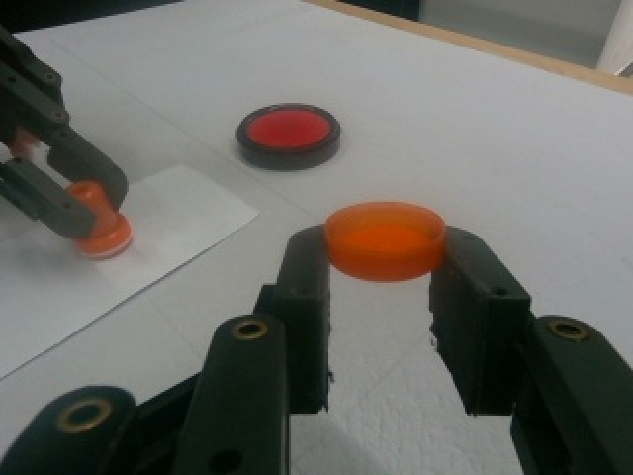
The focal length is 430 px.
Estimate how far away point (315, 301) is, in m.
0.073
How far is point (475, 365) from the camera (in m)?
0.075
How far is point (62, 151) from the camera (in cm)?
20.4
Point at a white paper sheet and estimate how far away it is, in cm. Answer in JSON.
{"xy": [24, 287], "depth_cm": 19.5}
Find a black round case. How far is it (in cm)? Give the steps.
Pixel: (287, 135)
Edge pixels: (236, 136), (339, 136)
Span in pixels = 339 - 236 = 103 px
True span ≈ 6.6 cm
Depth = focal length * true span / span in pixels = 430 * 6.6 / 103 = 27.6 cm
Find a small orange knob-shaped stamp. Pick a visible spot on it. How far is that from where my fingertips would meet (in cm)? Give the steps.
Where the fingertips would meet: pixel (377, 262), depth ≈ 11.2 cm
Small orange knob-shaped stamp: pixel (99, 224), depth ≈ 19.8 cm
Ahead = object depth - fingertip depth = 19.8 - 11.2 = 8.6 cm
Right of the fingertips ≈ -12.2 cm
Down from the fingertips ≈ -1.2 cm
Total distance = sqrt(ahead^2 + right^2 + down^2) = sqrt(8.6^2 + (-12.2)^2 + (-1.2)^2) = 15.0 cm
